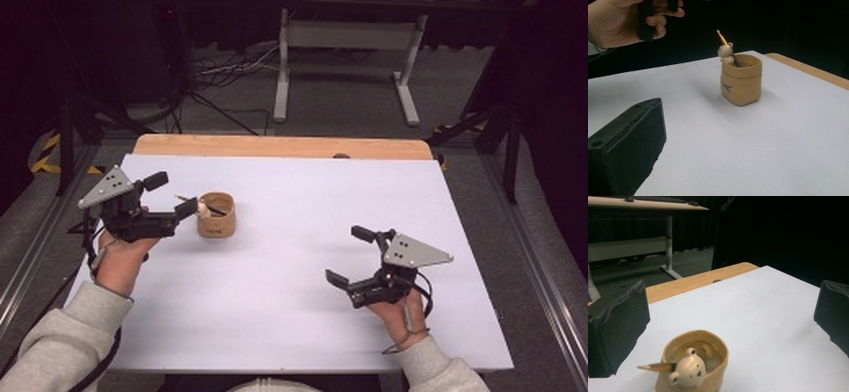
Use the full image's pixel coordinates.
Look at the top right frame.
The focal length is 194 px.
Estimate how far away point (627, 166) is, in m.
0.061
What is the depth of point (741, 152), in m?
0.258
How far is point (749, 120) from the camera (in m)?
0.320
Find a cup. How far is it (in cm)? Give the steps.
Location: (742, 79)
Edge pixels: (720, 79), (760, 79)
Apparent size = 760 - 720 = 40 px
True size ≈ 7.5 cm
Distance = focal length × true size / apparent size = 194 × 7.5 / 40 = 36.4 cm
